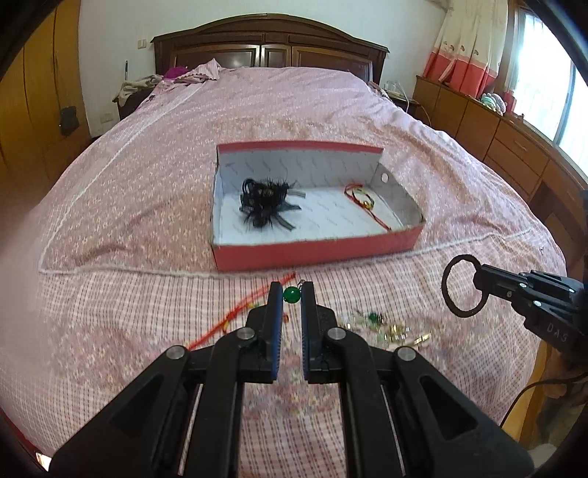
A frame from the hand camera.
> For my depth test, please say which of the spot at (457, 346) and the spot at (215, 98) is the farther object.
The spot at (215, 98).
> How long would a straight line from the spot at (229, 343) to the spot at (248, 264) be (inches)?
7.1 in.
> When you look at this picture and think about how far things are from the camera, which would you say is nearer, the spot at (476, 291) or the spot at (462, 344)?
The spot at (462, 344).
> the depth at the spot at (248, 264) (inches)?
9.6 in.
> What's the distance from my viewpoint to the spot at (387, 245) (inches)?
10.7 in.
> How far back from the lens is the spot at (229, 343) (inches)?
2.6 in.
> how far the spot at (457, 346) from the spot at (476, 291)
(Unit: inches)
4.1 in.
